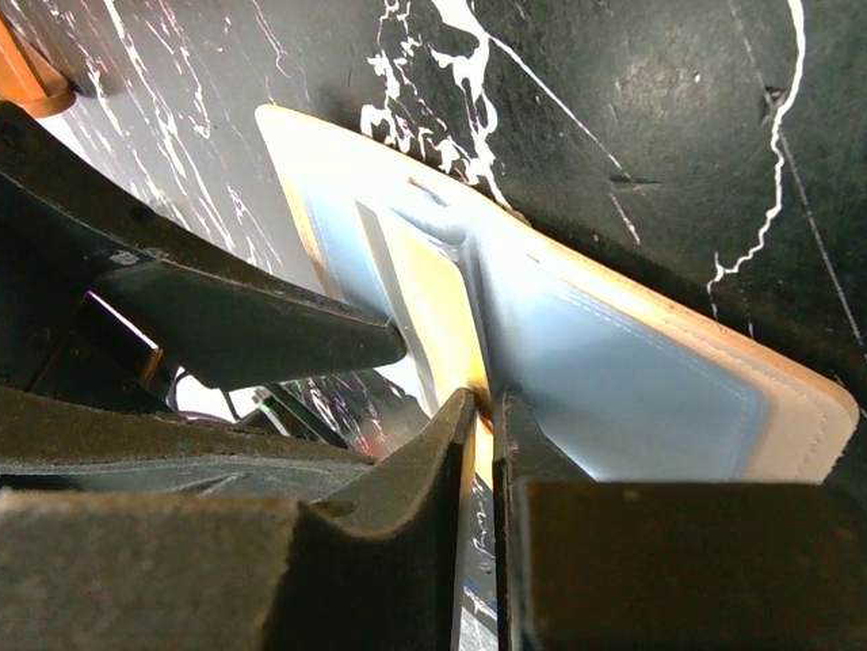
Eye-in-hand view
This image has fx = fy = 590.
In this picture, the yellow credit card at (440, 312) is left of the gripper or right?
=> Left
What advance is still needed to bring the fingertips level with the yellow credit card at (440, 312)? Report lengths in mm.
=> ~16 millimetres
